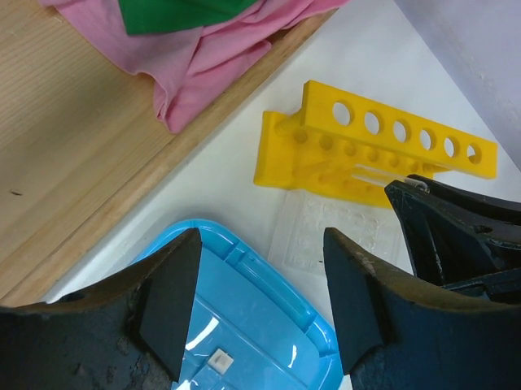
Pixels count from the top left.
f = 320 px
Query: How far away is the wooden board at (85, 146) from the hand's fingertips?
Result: The wooden board is 7.7 inches away.
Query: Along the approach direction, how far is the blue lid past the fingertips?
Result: Around 0.6 inches forward.
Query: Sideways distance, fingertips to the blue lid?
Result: Probably 0.3 inches to the left.
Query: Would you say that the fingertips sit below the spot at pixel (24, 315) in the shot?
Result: No.
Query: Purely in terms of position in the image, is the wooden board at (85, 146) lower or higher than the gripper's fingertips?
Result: In the image, the wooden board at (85, 146) appears higher than the gripper's fingertips.
